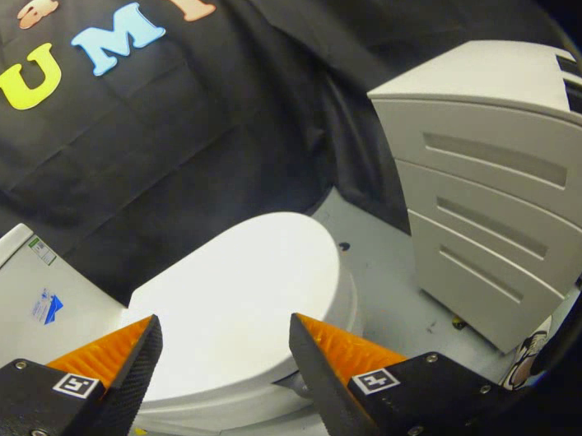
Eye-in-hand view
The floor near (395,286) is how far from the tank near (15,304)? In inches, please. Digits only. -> 32.5
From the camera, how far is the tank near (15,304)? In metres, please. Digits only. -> 0.209
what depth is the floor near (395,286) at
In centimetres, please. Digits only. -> 68.6
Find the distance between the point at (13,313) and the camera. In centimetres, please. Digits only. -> 19.7
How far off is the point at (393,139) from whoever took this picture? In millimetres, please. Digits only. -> 370
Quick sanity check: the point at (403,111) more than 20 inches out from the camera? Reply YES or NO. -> NO.
